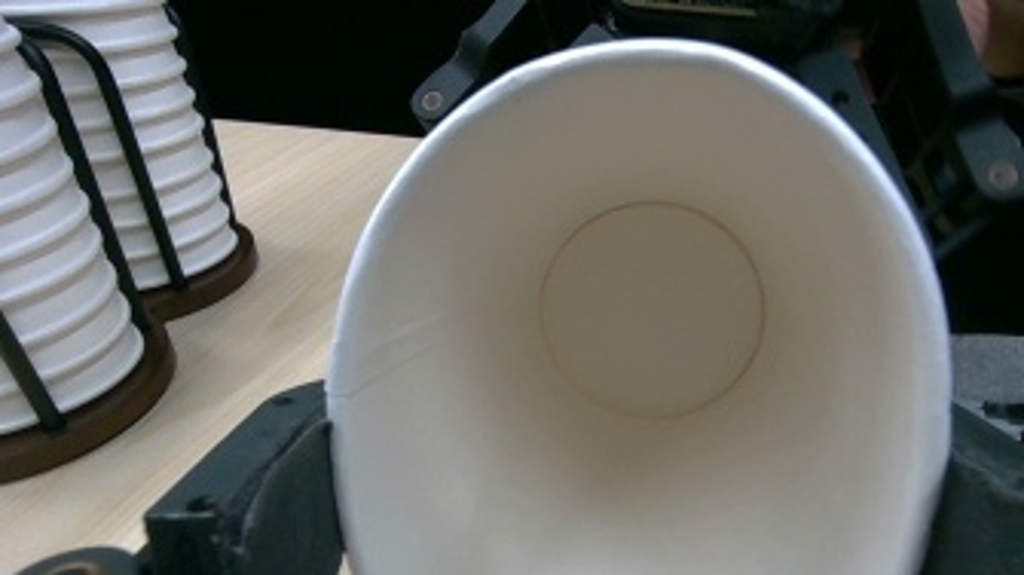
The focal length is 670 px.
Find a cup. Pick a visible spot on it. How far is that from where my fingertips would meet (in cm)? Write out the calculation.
Where the fingertips would meet: pixel (600, 411), depth ≈ 11.4 cm
Cup: pixel (646, 399), depth ≈ 13.3 cm
Forward = object depth − fingertip depth = 13.3 − 11.4 = 1.9 cm
Right of the fingertips ≈ 1.1 cm
Down from the fingertips ≈ -0.1 cm
Straight-line distance = √(forward² + right² + down²) = √(1.9² + 1.1² + (-0.1)²) = 2.2 cm
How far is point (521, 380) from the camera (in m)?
0.118
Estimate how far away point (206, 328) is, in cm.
31.4
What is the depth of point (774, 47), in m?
0.138
